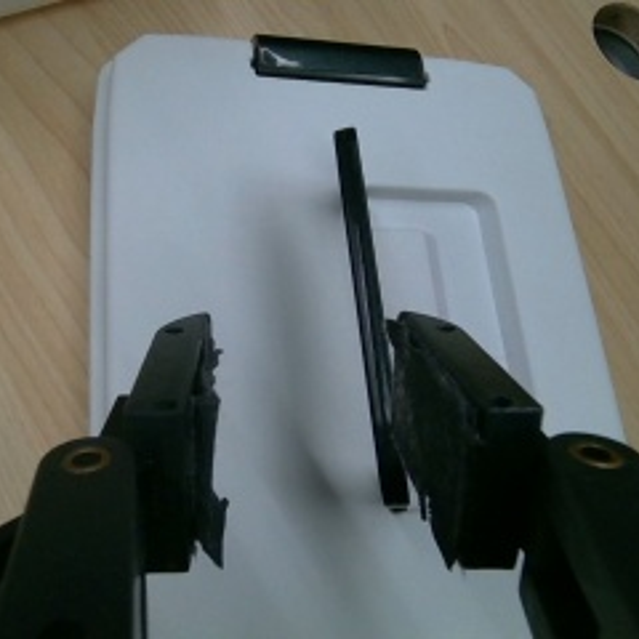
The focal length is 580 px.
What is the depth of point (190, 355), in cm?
8.9
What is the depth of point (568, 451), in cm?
6.8
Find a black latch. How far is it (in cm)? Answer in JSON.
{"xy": [339, 62], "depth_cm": 22.1}
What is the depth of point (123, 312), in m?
0.177
